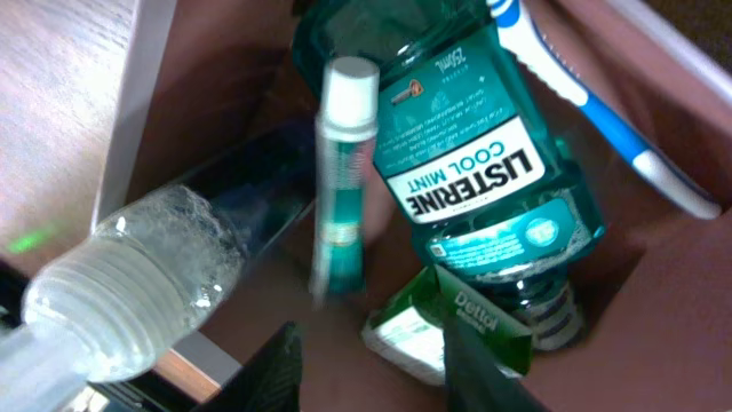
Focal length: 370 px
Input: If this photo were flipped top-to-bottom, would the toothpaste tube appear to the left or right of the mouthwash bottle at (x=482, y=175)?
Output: Left
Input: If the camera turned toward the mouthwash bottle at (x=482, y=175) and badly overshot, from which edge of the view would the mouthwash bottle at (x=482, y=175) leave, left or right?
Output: Left
